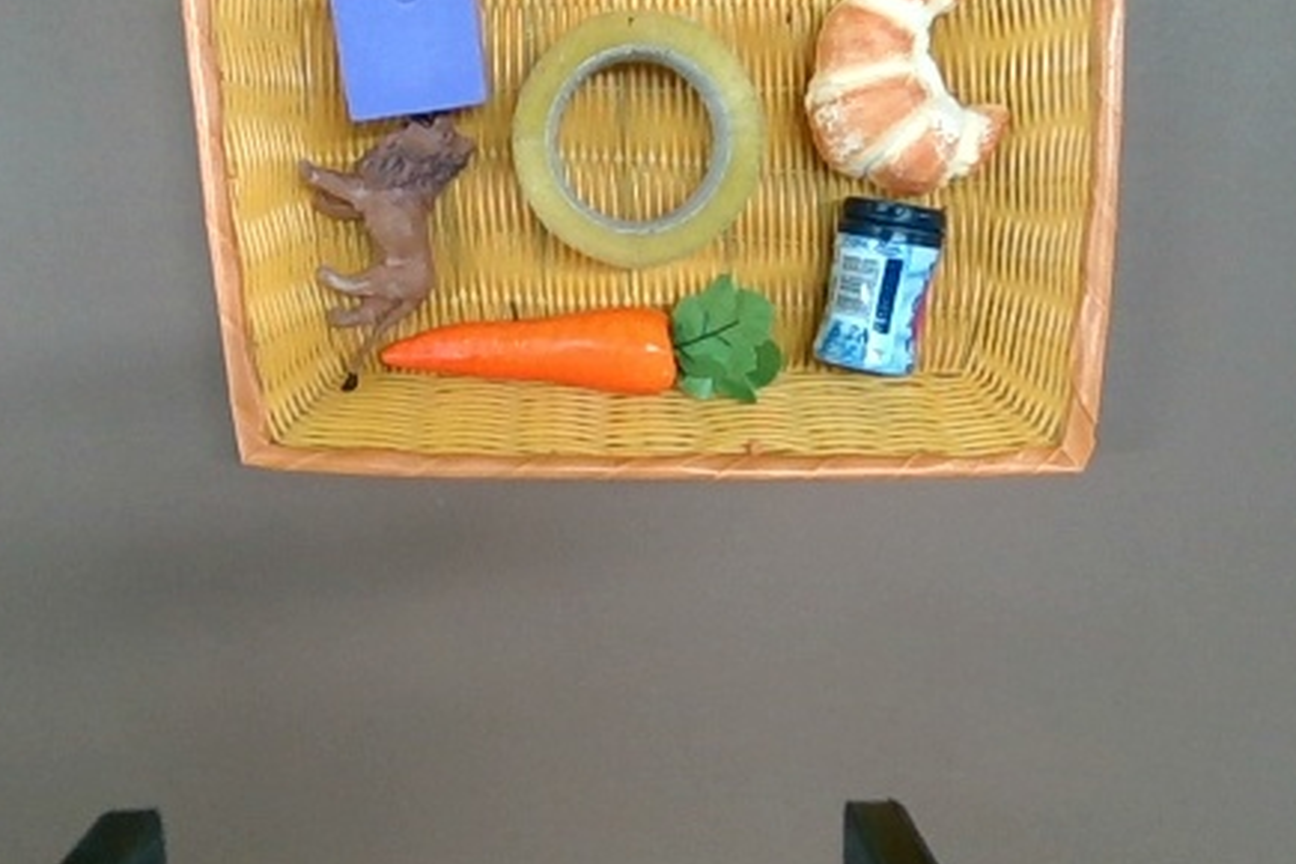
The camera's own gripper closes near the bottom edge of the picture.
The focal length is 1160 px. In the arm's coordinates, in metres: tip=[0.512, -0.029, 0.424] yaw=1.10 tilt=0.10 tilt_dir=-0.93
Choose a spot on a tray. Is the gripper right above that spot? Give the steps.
Tray: at (1056, 105)
Going straight down, the gripper lands at: (589, 367)
Gap right in the picture ~ 0.208 m
Gap up in the picture ~ 0.117 m
Picture right, in the arm's axes = (cos(yaw), sin(yaw)) = (cos(1.10), sin(1.10)) = (0.454, 0.891)
Picture up, in the arm's axes = (-sin(yaw), cos(yaw)) = (-0.891, 0.454)
Move = gap right * picture right + gap up * picture up = 0.208 * (0.454, 0.891) + 0.117 * (-0.891, 0.454) = (-0.010, 0.238) m
New position = tip + move = (0.512, -0.029) + (-0.010, 0.238) = (0.502, 0.209) m
Length of the move = sqrt((-0.010)**2 + 0.238**2) = 0.238 m
Lined up (within 0.02 m)? 0.238 >= 0.02, so no
